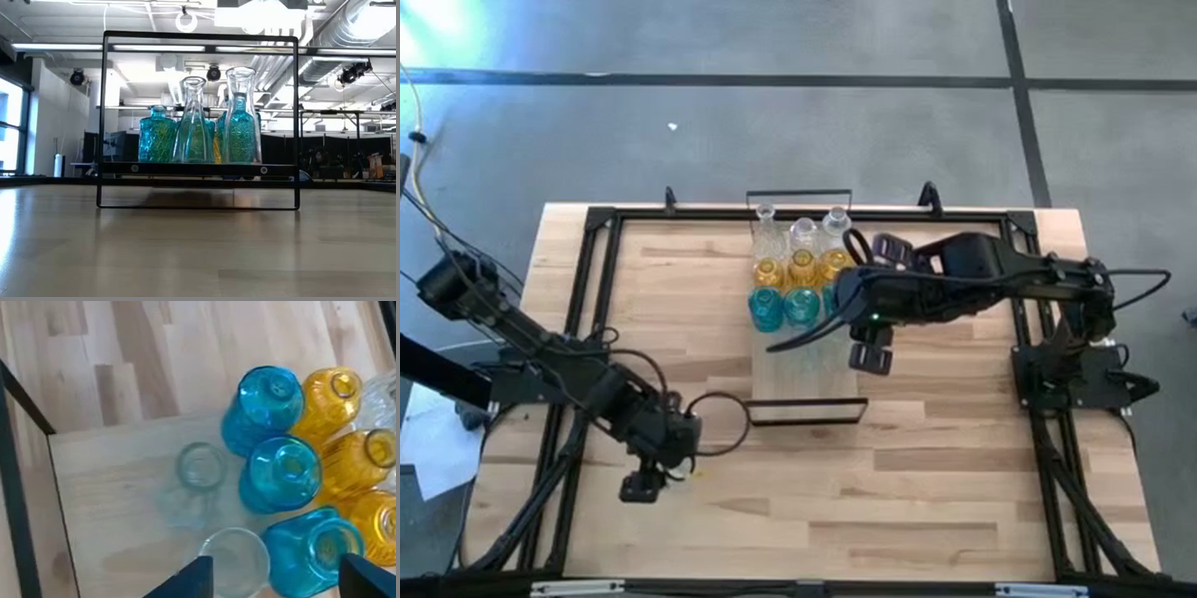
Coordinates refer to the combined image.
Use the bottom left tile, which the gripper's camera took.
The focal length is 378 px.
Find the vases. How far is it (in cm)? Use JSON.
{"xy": [311, 496], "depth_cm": 32.2}
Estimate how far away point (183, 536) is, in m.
0.378
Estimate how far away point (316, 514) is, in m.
0.300
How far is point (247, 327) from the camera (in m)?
0.489
